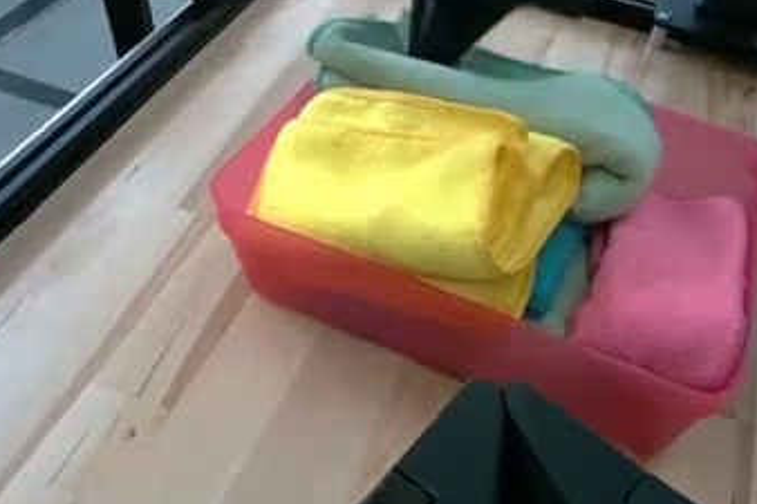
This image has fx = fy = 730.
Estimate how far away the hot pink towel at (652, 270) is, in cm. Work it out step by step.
Actual size: about 6.9 cm
Endpoints: (602, 251), (744, 307)
Size in pixels = sqrt((744 - 602)^2 + (307 - 251)^2) = 153 px
Depth = focal length * actual size / size in pixels = 730 * 6.9 / 153 = 32.9 cm
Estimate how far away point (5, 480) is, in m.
0.308
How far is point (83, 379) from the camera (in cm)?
34.2
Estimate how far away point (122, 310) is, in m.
0.370
